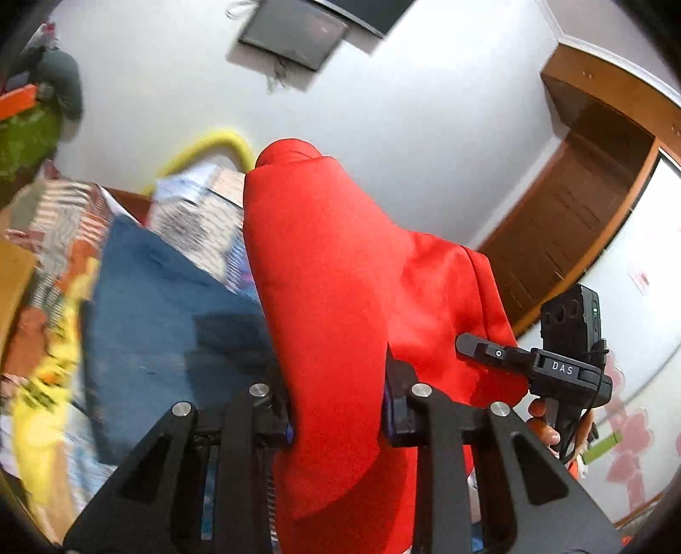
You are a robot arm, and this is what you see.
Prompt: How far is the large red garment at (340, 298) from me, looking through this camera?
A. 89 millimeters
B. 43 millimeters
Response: A

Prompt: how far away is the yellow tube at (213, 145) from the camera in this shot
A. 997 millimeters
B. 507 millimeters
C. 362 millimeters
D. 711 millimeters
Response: A

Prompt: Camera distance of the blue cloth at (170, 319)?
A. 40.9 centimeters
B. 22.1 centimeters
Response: B

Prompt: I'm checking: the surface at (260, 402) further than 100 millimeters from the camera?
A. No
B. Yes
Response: A

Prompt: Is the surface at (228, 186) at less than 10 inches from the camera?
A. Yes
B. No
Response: B

